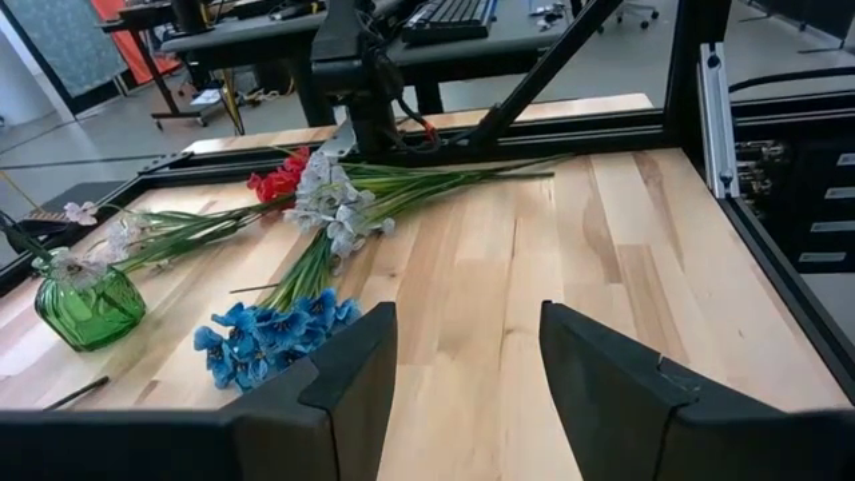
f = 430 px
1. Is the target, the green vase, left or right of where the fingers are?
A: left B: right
A
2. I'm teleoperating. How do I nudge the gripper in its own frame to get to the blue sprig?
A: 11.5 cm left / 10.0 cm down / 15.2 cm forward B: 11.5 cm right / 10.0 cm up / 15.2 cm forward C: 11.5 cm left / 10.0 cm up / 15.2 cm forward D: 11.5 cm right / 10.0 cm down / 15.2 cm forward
A
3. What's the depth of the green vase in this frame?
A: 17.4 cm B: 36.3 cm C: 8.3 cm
B
